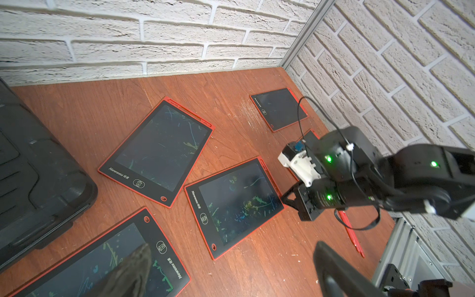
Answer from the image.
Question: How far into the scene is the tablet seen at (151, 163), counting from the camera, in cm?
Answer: 33.8 cm

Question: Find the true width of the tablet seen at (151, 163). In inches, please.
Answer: 5.6 in

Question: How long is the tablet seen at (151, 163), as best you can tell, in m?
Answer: 0.219 m

